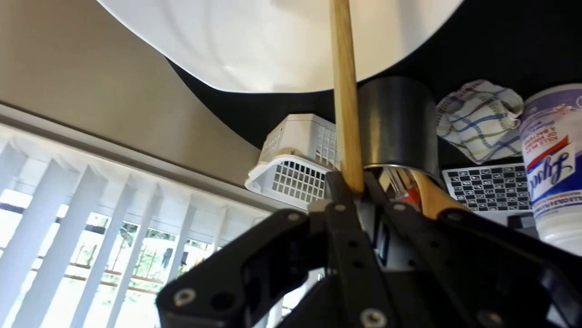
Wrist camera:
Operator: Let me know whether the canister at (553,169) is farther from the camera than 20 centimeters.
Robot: Yes.
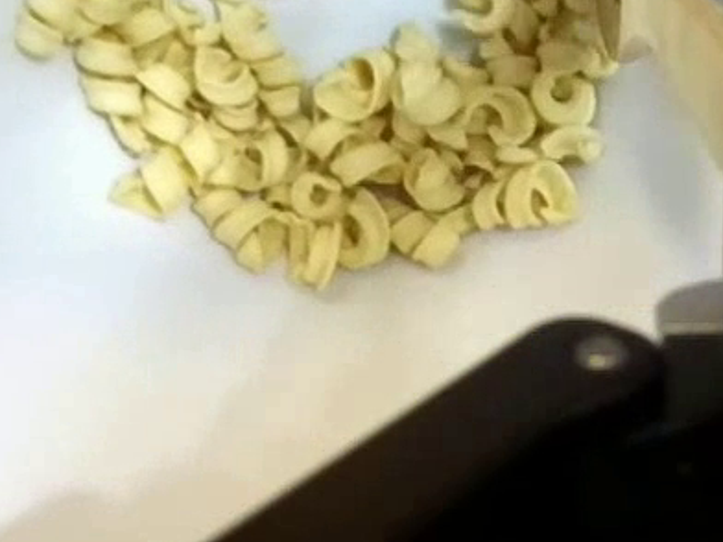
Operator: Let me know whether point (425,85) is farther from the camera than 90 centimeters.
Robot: No.
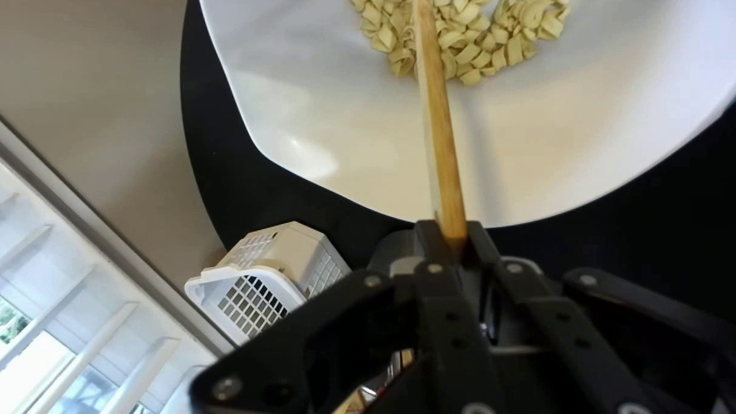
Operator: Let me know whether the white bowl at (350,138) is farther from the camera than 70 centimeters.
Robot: No.
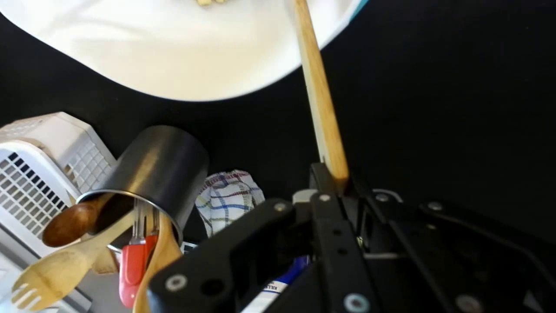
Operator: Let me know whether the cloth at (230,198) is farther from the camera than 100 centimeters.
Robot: No.
